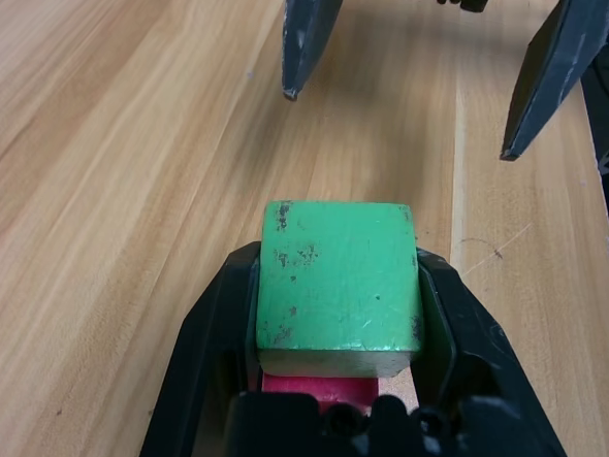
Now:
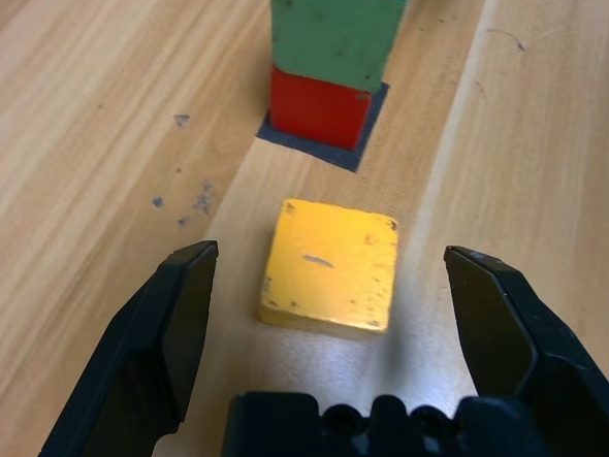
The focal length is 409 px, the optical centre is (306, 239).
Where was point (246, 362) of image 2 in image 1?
out of view
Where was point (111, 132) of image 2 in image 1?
[77, 446]
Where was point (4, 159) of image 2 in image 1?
out of view
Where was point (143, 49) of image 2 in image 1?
[108, 322]
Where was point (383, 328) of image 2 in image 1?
moved
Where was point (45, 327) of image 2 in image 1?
out of view
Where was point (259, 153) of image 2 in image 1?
hidden
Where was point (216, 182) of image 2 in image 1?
out of view
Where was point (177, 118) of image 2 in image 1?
[153, 411]
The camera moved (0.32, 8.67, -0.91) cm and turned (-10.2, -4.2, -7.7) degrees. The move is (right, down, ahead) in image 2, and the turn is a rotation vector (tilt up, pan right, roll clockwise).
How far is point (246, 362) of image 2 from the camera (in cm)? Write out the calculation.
Same point in image 1: out of view, so can't triangulate
Estimated depth ≈ 15.0 cm
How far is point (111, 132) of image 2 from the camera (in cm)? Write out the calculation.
Same point in image 1: (77, 446)
Lens distortion: small
Corrected for the turn = (77, 446) rotated by (10.2, 4.2, 7.7) degrees = (109, 329)
Parallax in y = 329 − 132 = 197 px
Pixels from centre = 329 − 239 = 90 px
Depth = (focal length × move down − pixels from centre × move ahead) ÷ parallax = (409 × 8.67 − 90 × (-0.91)) ÷ 197 = (3546.03 − (-81.9)) ÷ 197 = 3627.93 ÷ 197 = 18.4 cm
